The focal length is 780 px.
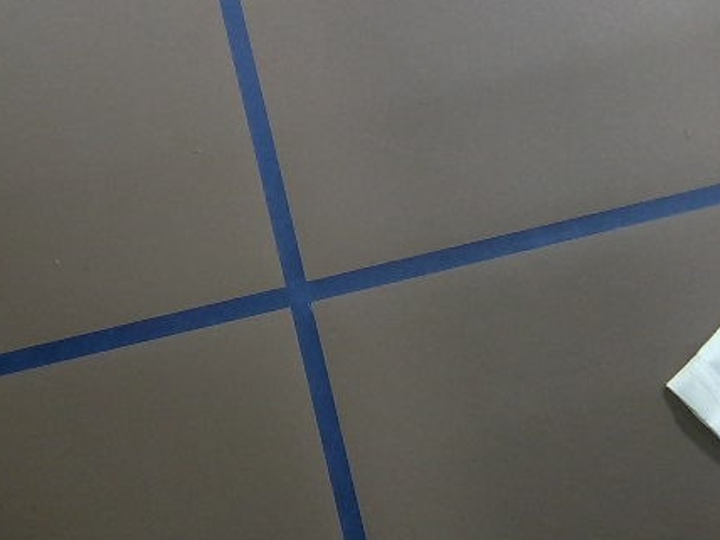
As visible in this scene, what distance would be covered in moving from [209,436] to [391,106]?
7.03 inches

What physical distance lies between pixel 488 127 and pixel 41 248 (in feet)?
0.72

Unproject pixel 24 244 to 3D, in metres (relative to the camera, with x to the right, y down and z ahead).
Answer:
(-0.157, -0.012, 0.365)

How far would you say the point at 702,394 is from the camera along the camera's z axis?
1.212 ft

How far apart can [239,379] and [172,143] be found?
11.7 centimetres

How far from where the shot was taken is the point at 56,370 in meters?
0.36

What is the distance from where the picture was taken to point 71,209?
1.207 feet

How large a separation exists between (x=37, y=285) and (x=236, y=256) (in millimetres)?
92

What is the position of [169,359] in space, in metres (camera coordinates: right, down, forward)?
(-0.088, 0.041, 0.364)

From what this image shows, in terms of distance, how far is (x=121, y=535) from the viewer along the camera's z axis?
14.02 inches

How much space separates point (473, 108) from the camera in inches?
15.05

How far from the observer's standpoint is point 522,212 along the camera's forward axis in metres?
0.38

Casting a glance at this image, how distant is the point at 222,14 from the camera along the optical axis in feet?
1.25

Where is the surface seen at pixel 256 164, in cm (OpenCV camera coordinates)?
(-5.0, -5.1, 37.4)

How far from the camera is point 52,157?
370 millimetres

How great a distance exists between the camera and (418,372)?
36.9 centimetres

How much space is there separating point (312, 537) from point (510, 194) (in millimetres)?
186

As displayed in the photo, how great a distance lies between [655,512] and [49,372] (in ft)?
0.94
